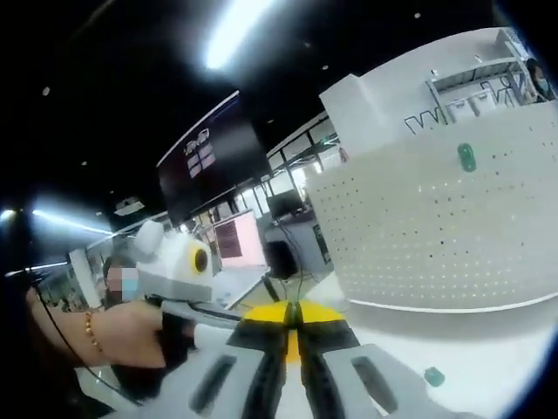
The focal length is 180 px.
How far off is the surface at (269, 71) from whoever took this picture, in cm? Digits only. 190.2
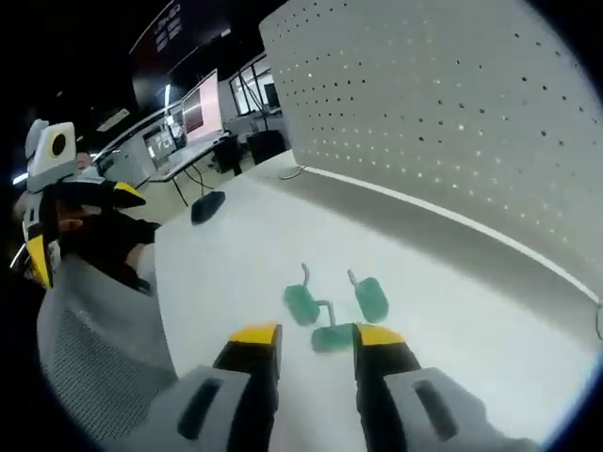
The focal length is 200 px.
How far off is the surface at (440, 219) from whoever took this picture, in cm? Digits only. 23.3
